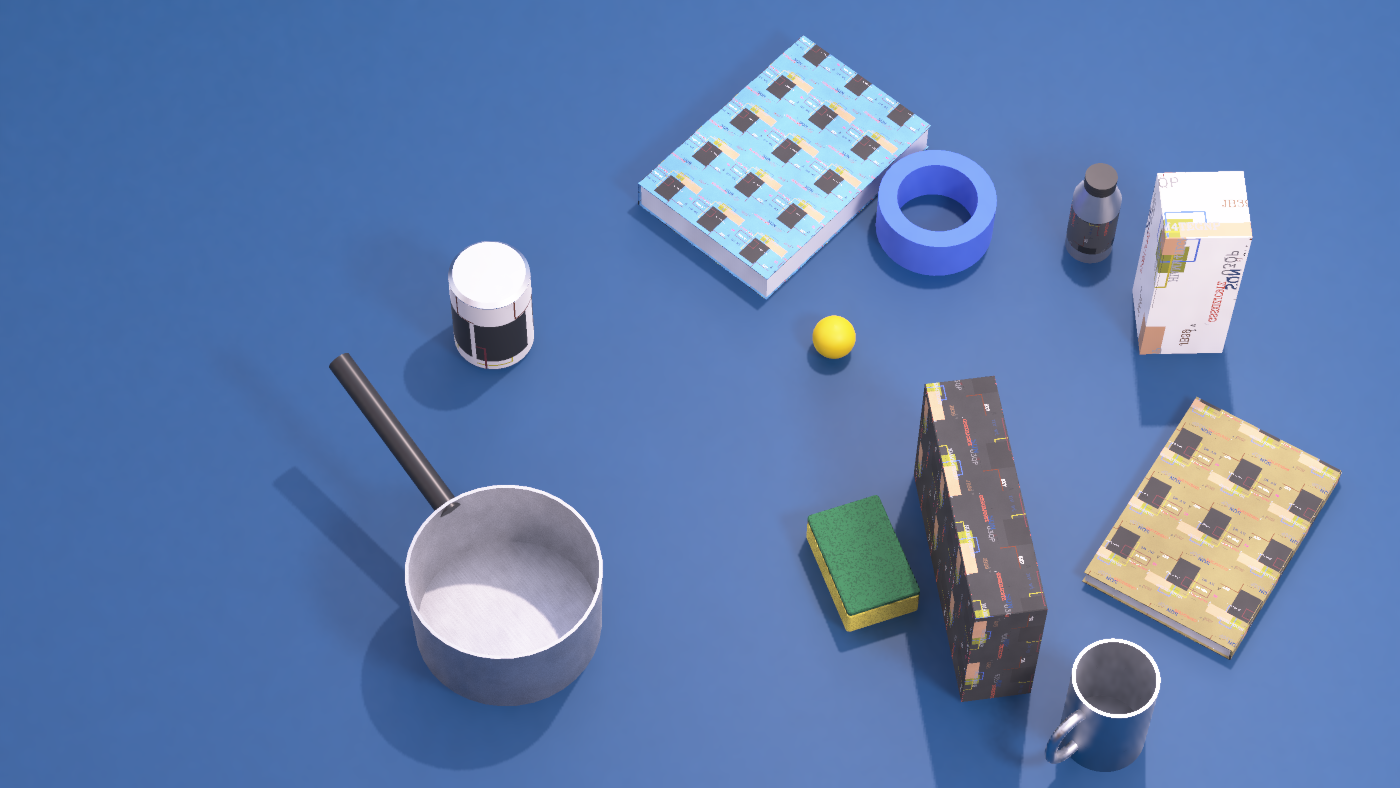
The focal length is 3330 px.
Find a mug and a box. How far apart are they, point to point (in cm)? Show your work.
Mug: at (1106, 707), depth ~ 289.3 cm
Box: at (1191, 262), depth ~ 295.9 cm
Gap across the image ~ 39.8 cm
Depth gap = 295.9 - 289.3 = 6.6 cm
Distance = sqrt(gap across the image**2 + depth gap**2) = sqrt(39.8**2 + 6.6**2) = 40.3 cm
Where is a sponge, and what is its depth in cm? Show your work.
Location: (862, 563)
Edges: (838, 506), (887, 619)
Size in pixels = sqrt((887 - 838)**2 + (619 - 506)**2) = 123 px
Actual size ~ 11.1 cm
Depth = focal length * actual size / size in pixels = 3330 * 11.1 / 123 = 300.5 cm
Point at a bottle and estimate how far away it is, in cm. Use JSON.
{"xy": [1094, 215], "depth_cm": 307.6}
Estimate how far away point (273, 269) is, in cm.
313.2
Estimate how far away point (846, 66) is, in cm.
321.8
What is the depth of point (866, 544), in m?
2.939
